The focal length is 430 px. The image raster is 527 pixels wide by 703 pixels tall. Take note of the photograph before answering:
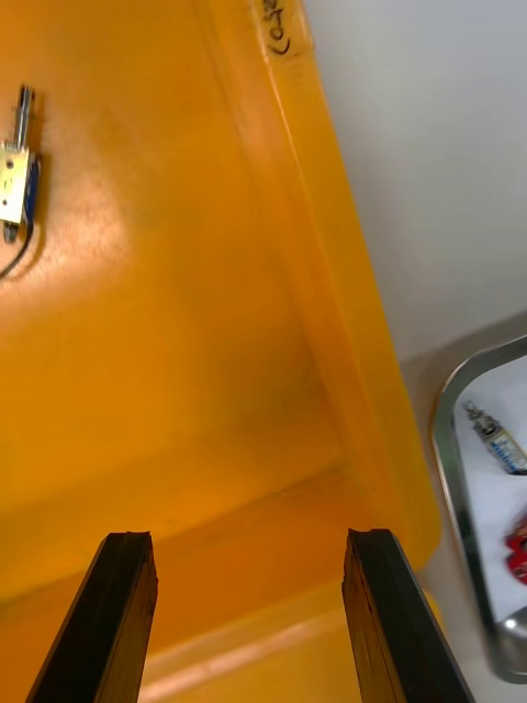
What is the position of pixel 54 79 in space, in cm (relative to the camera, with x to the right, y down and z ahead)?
(-8.3, -10.9, 17.7)

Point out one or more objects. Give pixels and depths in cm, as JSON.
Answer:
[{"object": "white table", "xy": [440, 133], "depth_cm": 20.8}]

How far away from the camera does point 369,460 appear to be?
0.203 metres

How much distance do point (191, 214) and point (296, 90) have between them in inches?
3.27

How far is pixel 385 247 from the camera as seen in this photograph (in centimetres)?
22.0

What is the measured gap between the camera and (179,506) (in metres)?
0.245

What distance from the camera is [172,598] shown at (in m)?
0.214

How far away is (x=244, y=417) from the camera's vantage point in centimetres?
23.5

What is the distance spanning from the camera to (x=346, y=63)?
193mm

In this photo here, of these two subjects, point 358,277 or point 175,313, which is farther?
point 175,313

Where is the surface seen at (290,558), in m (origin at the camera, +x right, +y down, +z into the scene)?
(0.018, 0.107, 0.211)

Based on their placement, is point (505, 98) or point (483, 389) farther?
point (483, 389)

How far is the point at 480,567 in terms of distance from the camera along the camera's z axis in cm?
28.2

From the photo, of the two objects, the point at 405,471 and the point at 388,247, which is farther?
the point at 388,247

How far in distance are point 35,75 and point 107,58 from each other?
0.098ft

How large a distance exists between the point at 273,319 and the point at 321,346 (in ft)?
0.092

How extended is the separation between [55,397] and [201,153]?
138mm

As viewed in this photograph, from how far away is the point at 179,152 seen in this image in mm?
192
